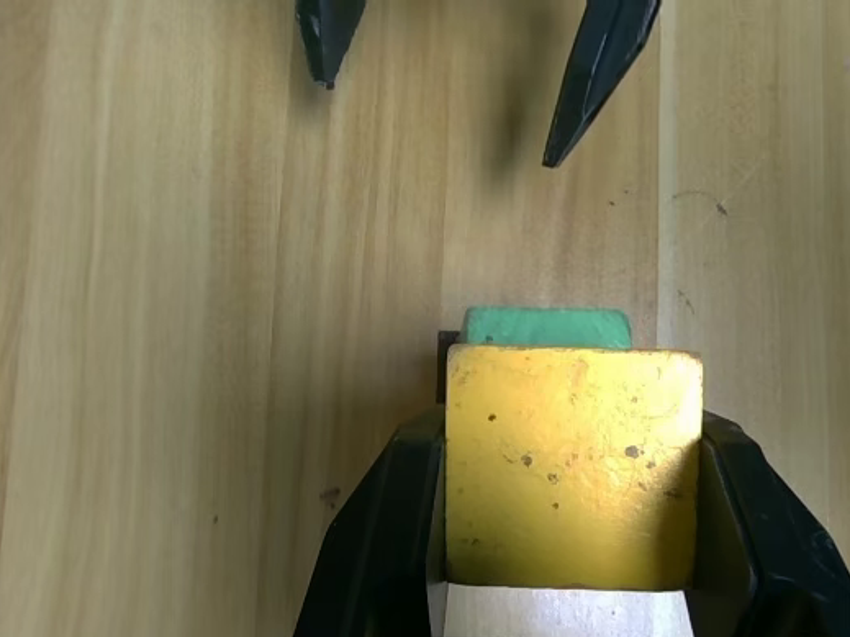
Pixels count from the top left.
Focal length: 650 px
Question: Before I do anything, I need to know how wide the yellow block is. Use centimeters. Roughly is fine. Return JSON.
Answer: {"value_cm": 4}

Question: please estimate depth for the yellow block
Use centimeters. Roughly is fine. Return JSON.
Answer: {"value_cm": 10}

